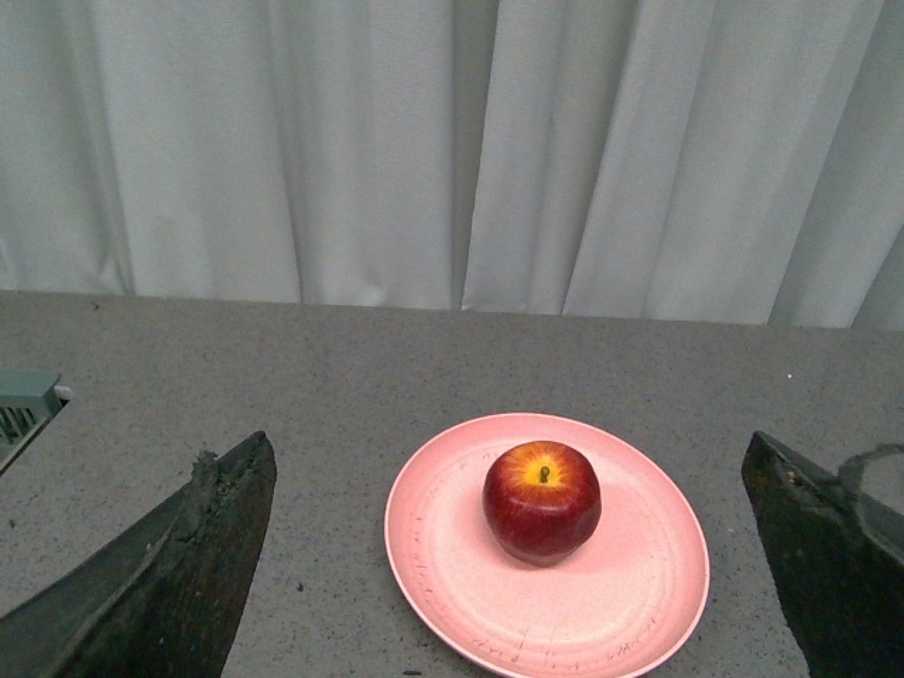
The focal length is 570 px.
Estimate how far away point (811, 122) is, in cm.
58.4
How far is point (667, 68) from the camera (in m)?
0.551
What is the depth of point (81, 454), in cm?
47.5
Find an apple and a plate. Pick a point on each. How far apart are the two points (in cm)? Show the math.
Apple: at (541, 488), depth ≈ 36.6 cm
Plate: at (608, 613), depth ≈ 36.8 cm
Difference in the image plane ≈ 9.4 cm
Depth difference = 36.8 − 36.6 = 0.2 cm
Straight-line distance = √(difference in the image plane² + depth difference²) = √(9.4² + 0.2²) = 9.4 cm
